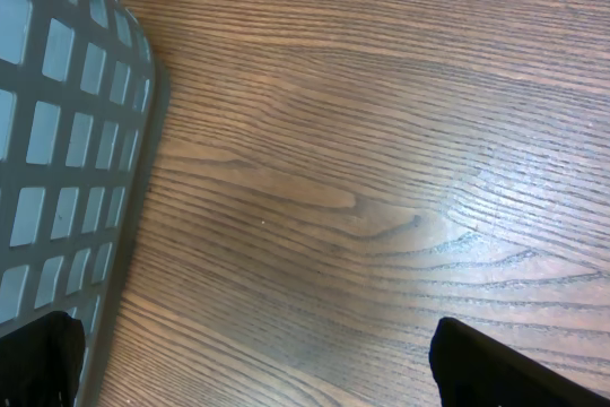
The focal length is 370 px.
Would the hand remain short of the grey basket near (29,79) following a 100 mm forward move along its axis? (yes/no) no
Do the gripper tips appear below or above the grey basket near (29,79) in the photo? below
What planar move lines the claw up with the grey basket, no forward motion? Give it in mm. 84 left, then 54 up
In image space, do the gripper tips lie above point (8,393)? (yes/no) yes
